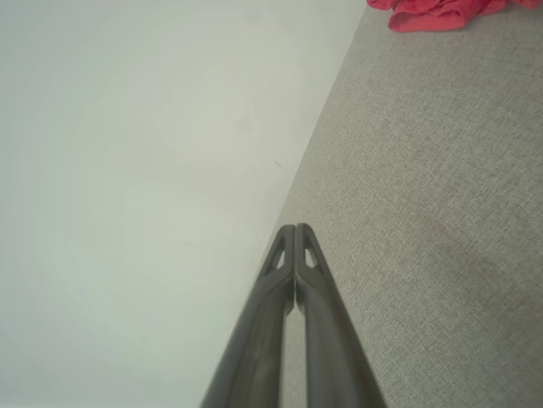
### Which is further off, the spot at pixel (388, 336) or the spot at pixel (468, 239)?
spot at pixel (388, 336)

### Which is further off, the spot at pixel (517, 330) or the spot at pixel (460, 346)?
spot at pixel (460, 346)

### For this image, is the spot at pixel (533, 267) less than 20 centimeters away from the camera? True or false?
True

